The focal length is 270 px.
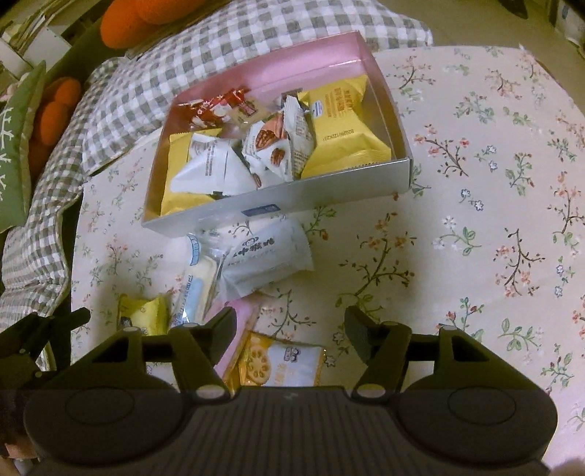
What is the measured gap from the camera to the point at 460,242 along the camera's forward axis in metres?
0.180

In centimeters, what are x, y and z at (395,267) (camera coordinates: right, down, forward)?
(7.9, 1.4, 19.3)

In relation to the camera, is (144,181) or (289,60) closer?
(289,60)

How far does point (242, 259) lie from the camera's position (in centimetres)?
20.7

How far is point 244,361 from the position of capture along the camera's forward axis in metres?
0.211

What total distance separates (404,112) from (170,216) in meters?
0.246

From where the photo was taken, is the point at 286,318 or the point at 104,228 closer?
the point at 286,318

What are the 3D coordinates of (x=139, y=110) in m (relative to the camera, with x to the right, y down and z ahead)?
(-0.229, -0.210, 0.330)

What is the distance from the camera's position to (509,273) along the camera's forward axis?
0.159 m

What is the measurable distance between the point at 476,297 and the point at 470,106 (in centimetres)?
19.3

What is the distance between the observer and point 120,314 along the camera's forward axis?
0.814ft

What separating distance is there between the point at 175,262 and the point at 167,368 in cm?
11.2

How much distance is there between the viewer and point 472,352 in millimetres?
66

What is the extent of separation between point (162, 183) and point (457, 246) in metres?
0.293

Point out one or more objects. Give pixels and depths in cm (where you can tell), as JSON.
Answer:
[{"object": "grey checked blanket", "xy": [120, 99], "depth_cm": 32.5}, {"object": "white pillow pack", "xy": [267, 252], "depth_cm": 20.2}, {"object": "flowered cloth", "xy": [475, 183], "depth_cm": 18.7}, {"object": "yellow packet", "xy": [142, 315], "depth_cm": 23.5}, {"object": "biscuit packet", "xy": [282, 360], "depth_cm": 19.4}, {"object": "pink packet", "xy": [240, 322]}]

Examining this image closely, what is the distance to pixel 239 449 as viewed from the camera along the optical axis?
0.038m

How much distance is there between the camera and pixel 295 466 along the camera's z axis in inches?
1.37

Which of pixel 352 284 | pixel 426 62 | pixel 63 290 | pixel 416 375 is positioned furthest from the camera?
pixel 63 290
